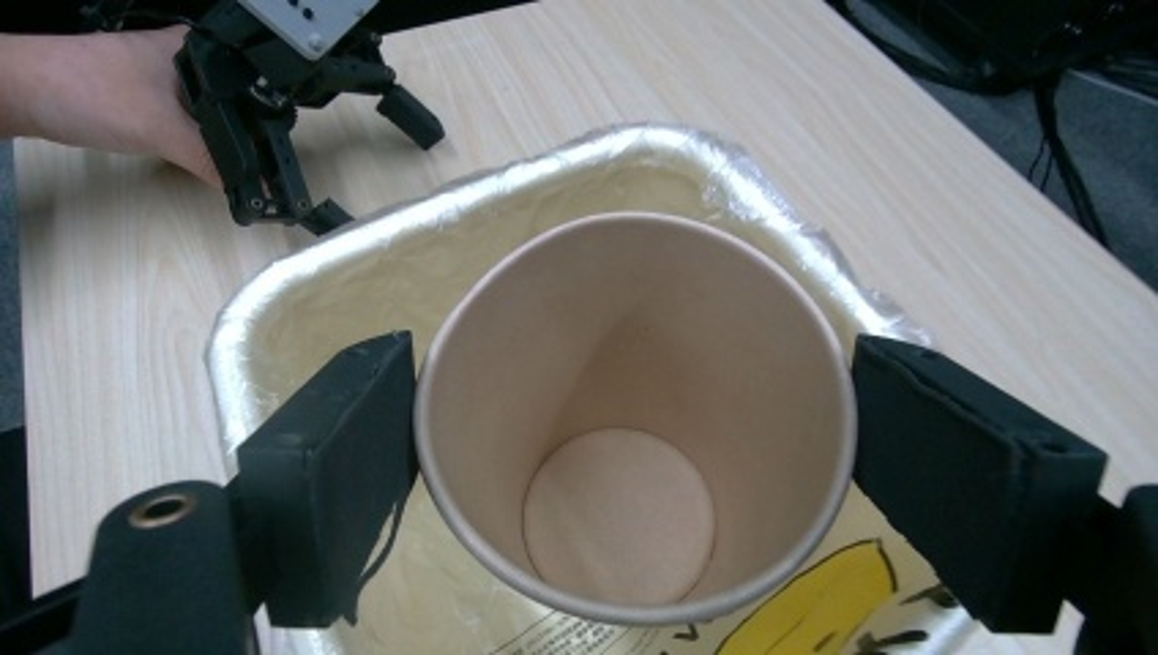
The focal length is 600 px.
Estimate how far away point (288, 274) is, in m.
0.15
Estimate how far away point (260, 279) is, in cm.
15.1
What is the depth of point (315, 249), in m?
0.16
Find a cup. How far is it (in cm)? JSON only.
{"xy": [637, 405], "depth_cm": 17.0}
